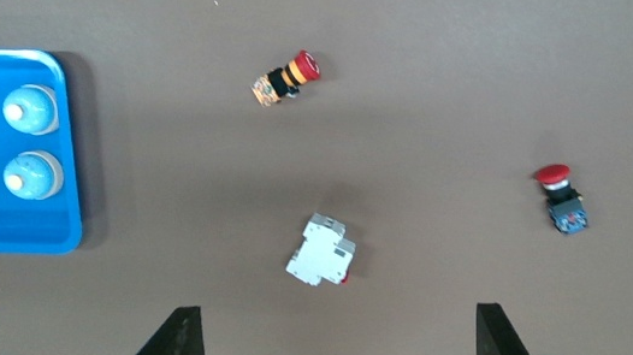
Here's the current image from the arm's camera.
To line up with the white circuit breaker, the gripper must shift left.
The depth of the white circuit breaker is 569 millimetres.
